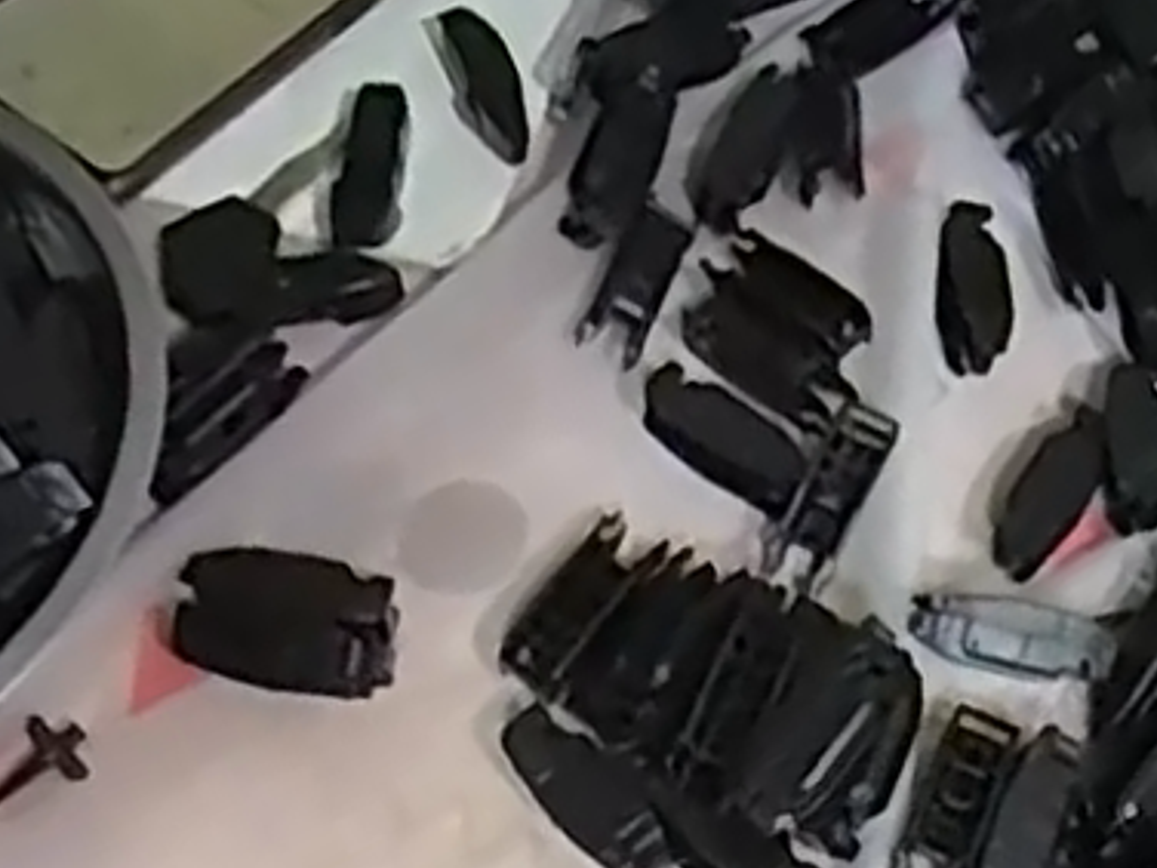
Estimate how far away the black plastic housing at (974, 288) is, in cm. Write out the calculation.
Edge pixels: (974, 203), (974, 376)
Physical span ≈ 4.8 cm
Span in pixels = 376 - 203 = 173 px
Focal length ≈ 1740 px
Distance = focal length · physical span / span in pixels = 1740 · 4.8 / 173 = 48.3 cm
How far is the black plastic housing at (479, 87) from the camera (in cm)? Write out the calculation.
Edge pixels: (456, 6), (513, 167)
Physical span ≈ 4.9 cm
Span in pixels = √((513 - 456)² + (167 - 6)²) = 171 px
Distance = focal length · physical span / span in pixels = 1740 · 4.9 / 171 = 49.9 cm
